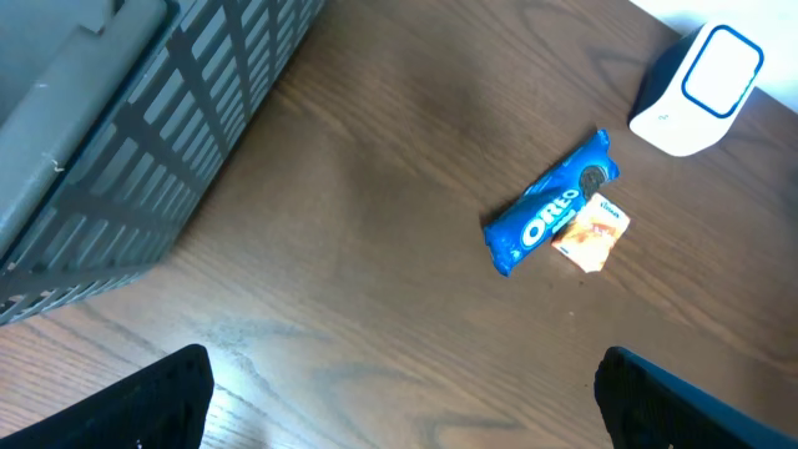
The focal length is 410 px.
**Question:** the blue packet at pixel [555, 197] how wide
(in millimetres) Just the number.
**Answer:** 53

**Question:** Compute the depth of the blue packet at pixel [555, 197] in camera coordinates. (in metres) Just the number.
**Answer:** 0.413

